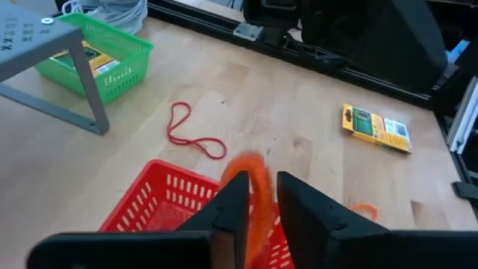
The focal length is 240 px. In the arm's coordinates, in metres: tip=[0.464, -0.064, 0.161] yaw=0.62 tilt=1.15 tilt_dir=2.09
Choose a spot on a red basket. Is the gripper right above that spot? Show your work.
Red basket: at (169, 191)
Spot straight below the gripper: below the image
Gap right in the image ≈ -0.053 m
Gap up in the image ≈ 0.069 m
Image right, in the arm's axes = (cos(yaw), sin(yaw)) = (cos(0.62), sin(0.62)) = (0.814, 0.581)
Image up, in the arm's axes = (-sin(yaw), cos(yaw)) = (-0.581, 0.814)
Move = gap right × image right + gap up × image up = -0.053 × (0.814, 0.581) + 0.069 × (-0.581, 0.814) = (-0.083, 0.025) m
New position = tip + move = (0.464, -0.064) + (-0.083, 0.025) = (0.381, -0.039) m
Length of the move = √((-0.083)² + 0.025²) = 0.087 m
Lined up (within 0.02 m)? 0.087 ≥ 0.02, so no
